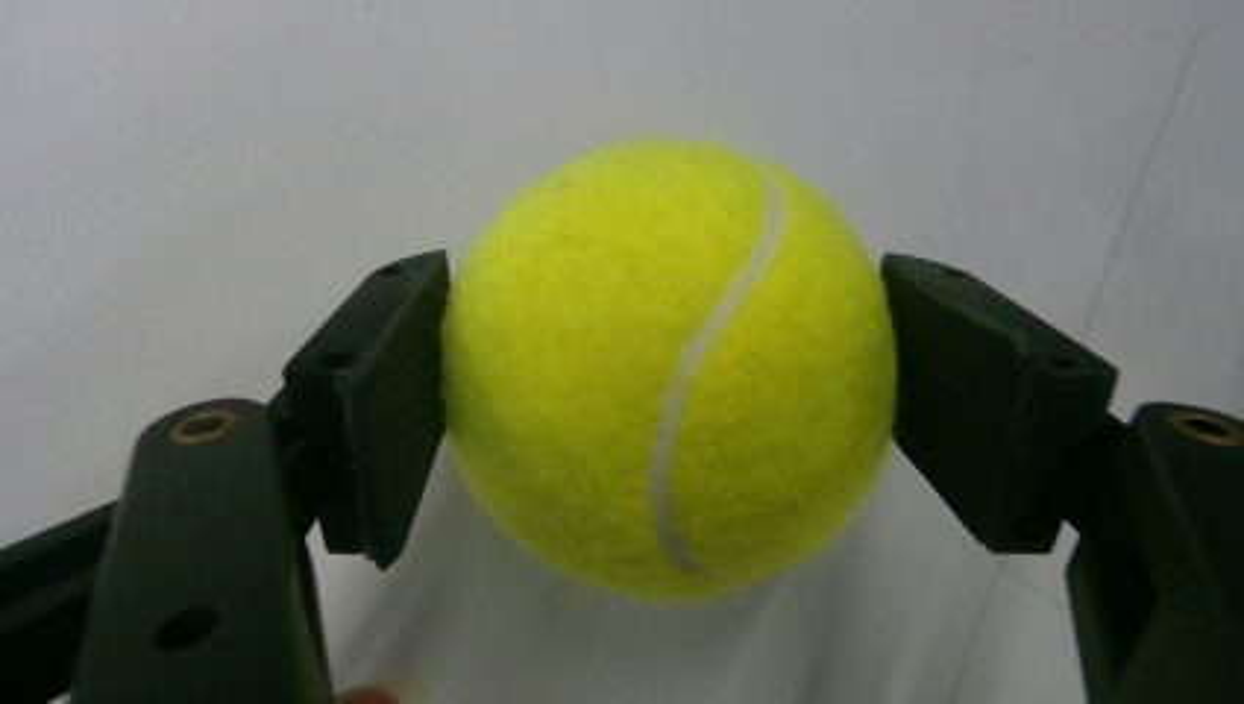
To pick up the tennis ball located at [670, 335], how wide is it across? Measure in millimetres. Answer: 65 millimeters.
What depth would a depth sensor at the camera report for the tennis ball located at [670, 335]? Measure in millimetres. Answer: 77 millimeters.
